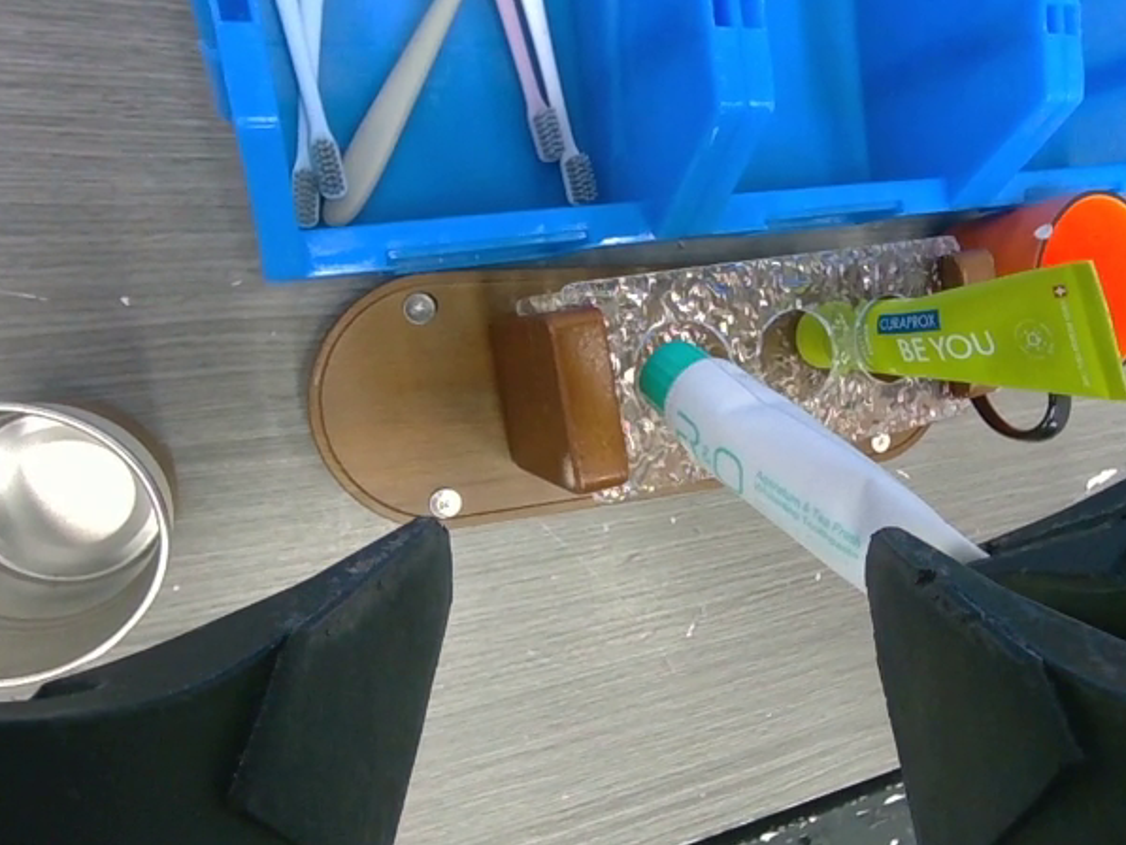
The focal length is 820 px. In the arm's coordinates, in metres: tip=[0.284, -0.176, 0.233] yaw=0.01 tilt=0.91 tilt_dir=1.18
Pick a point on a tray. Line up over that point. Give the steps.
Tray: pixel (398, 406)
Spot straight below the gripper: (443, 459)
Error right in the image ≈ -0.017 m
Error up in the image ≈ 0.020 m
Image right, in the arm's axes = (cos(yaw), sin(yaw)) = (cos(0.01), sin(0.01)) = (1.000, 0.010)
Image up, in the arm's axes = (-sin(yaw), cos(yaw)) = (-0.010, 1.000)
Move = error right × image right + error up × image up = -0.017 × (1.000, 0.010) + 0.020 × (-0.010, 1.000) = (-0.017, 0.020) m
Target = tip + move = (0.284, -0.176) + (-0.017, 0.020) = (0.267, -0.156) m
Distance to move = √((-0.017)² + 0.020²) = 0.026 m
Lined up before the move (within 0.02 m)? 0.026 ≥ 0.02, so no
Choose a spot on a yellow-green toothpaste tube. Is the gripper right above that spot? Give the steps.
Yellow-green toothpaste tube: pixel (1002, 334)
Spot straight below the gripper: (443, 459)
Error right in the image ≈ 0.154 m
Error up in the image ≈ 0.045 m
Image right, in the arm's axes = (cos(yaw), sin(yaw)) = (cos(0.01), sin(0.01)) = (1.000, 0.010)
Image up, in the arm's axes = (-sin(yaw), cos(yaw)) = (-0.010, 1.000)
Move = error right × image right + error up × image up = 0.154 × (1.000, 0.010) + 0.045 × (-0.010, 1.000) = (0.154, 0.047) m
Target = tip + move = (0.284, -0.176) + (0.154, 0.047) = (0.438, -0.129) m
Distance to move = √(0.154² + 0.047²) = 0.161 m
Lined up (within 0.02 m)? 0.161 ≥ 0.02, so no
